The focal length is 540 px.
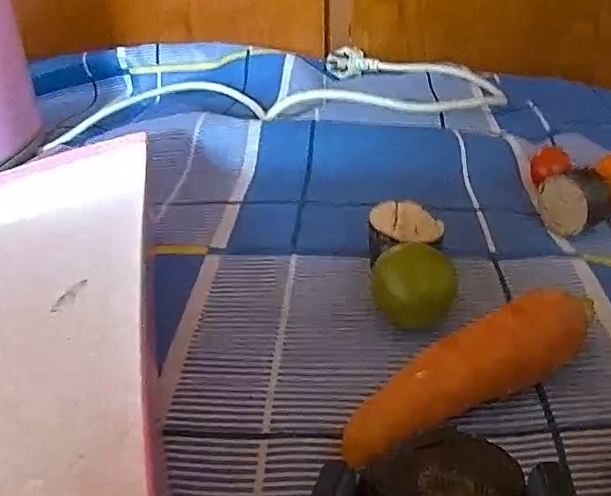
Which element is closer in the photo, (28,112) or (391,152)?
(391,152)

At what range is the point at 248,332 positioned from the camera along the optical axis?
0.674ft

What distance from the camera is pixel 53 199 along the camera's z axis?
1.002 feet

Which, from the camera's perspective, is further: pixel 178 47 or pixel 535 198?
pixel 178 47

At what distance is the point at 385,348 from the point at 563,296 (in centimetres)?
6.7

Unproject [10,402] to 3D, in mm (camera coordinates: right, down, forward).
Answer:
(-116, 52, 178)

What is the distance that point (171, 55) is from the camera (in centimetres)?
50.0

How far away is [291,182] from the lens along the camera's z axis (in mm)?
314

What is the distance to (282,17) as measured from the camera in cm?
49.9

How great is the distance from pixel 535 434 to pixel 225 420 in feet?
0.33

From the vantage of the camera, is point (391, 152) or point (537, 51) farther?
point (537, 51)

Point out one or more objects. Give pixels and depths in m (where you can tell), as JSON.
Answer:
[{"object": "carrot", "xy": [471, 376], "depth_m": 0.155}, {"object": "white cable", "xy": [357, 95]}, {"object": "green lime", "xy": [414, 283], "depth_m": 0.192}, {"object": "tomato", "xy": [550, 165]}]

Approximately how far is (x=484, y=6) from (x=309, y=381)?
0.45m

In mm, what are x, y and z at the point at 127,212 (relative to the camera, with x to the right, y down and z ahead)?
(-99, -22, 286)

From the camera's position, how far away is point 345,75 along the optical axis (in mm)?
500

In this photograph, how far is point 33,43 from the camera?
20.01 inches

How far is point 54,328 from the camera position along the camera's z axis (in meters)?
0.21

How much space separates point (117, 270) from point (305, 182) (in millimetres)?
122
